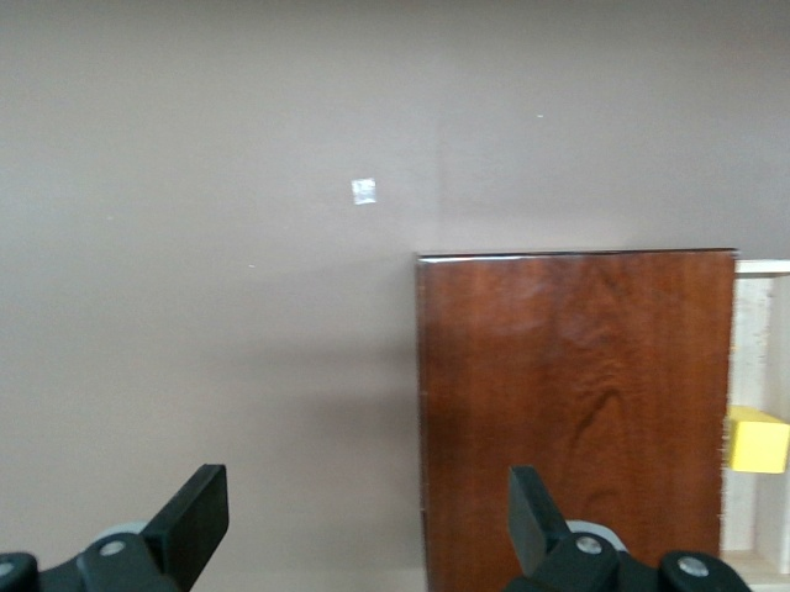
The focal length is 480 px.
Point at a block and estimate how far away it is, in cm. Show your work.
Pixel: (757, 442)
Endpoints: (755, 472), (759, 410)
Span in the image = sqrt((759 - 755)^2 + (472 - 410)^2) = 62 px
Physical span: about 5.8 cm
Distance = focal length * physical span / span in the image = 480 * 5.8 / 62 = 44.9 cm
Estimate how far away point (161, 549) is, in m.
0.114
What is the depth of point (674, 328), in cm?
38.9
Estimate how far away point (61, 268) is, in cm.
59.1
